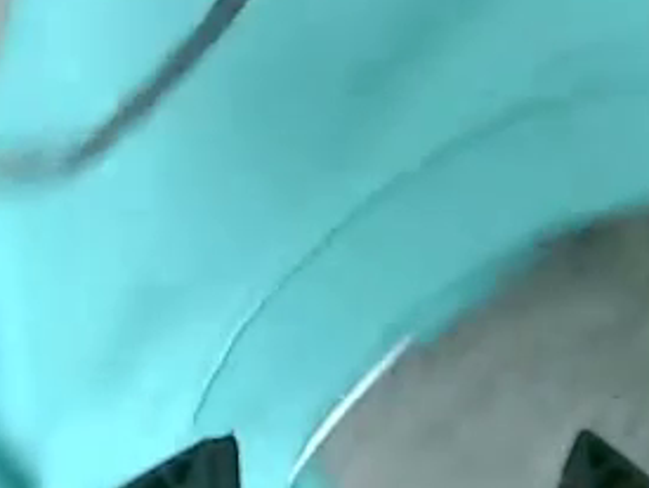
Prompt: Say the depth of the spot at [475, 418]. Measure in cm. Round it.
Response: 21

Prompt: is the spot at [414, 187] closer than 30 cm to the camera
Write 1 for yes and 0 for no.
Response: 1

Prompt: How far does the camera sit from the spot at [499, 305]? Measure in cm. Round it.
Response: 21

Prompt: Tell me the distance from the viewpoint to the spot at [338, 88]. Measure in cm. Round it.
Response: 19

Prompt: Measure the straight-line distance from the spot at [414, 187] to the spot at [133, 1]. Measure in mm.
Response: 62

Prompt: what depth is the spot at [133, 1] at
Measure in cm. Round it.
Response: 20

